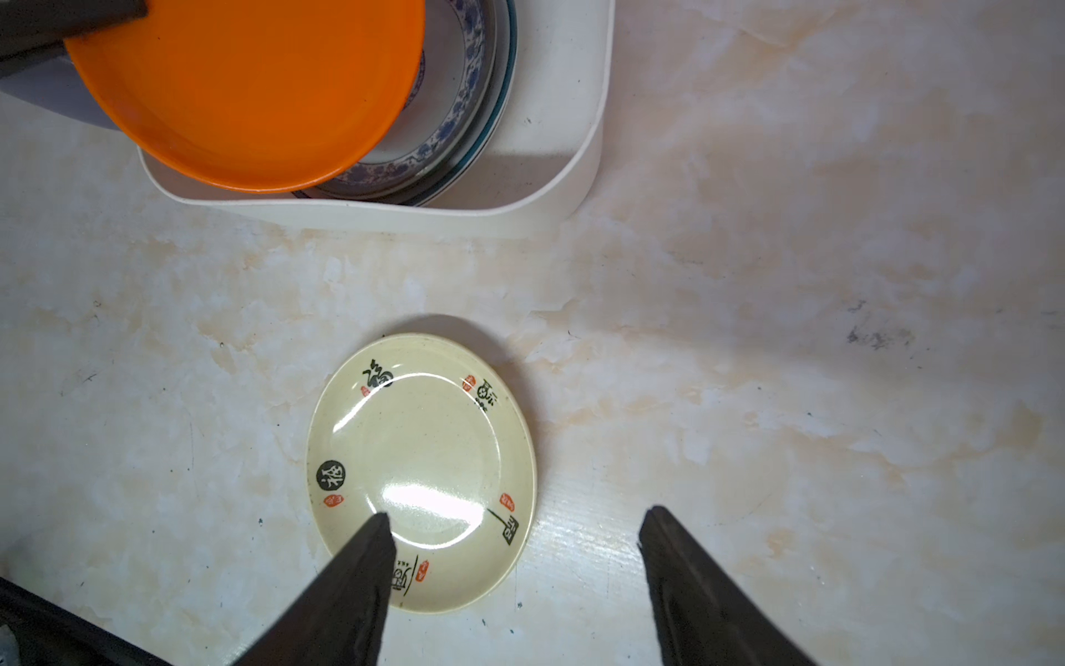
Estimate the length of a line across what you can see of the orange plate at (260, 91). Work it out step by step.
Actual size: about 14.2 cm
Edge pixels: (94, 96), (407, 96)
Size in pixels = 407 - 94 = 313 px
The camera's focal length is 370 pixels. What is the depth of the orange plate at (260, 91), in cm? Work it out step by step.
Distance = focal length * actual size / size in pixels = 370 * 14.2 / 313 = 16.8 cm
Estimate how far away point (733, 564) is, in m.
0.193
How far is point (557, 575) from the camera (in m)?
0.216
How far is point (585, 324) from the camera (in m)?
0.218
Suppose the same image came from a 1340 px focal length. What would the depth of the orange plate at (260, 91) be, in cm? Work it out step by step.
Distance = focal length * actual size / size in pixels = 1340 * 14.2 / 313 = 60.8 cm
